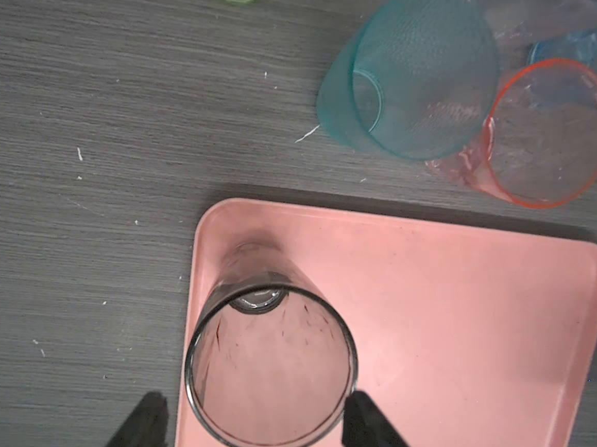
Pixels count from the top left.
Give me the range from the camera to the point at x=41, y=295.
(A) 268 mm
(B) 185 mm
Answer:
(A)
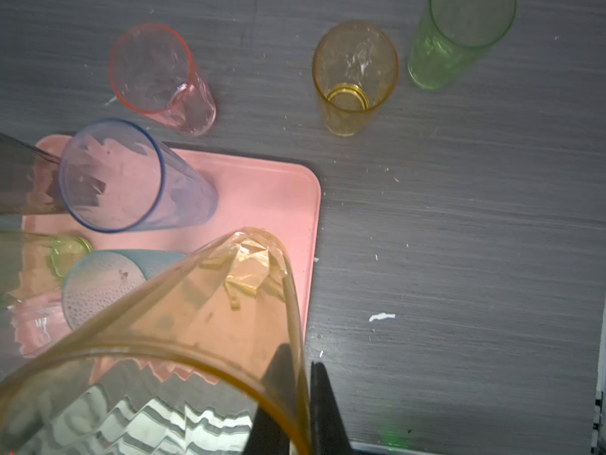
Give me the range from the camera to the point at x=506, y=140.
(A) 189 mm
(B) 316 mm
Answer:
(B)
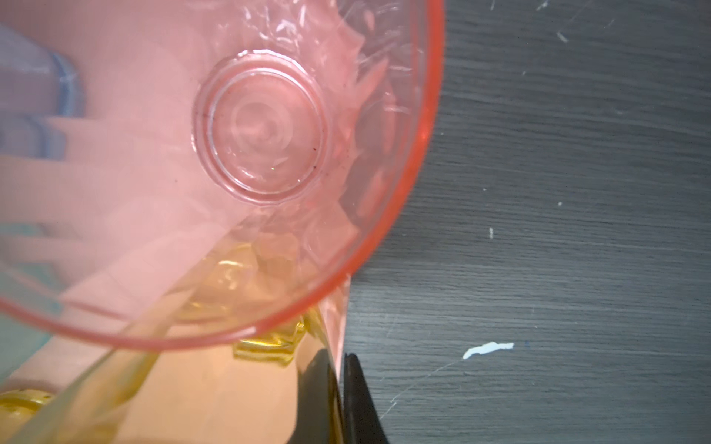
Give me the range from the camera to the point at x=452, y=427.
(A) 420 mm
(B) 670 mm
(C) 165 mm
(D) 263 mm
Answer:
(C)
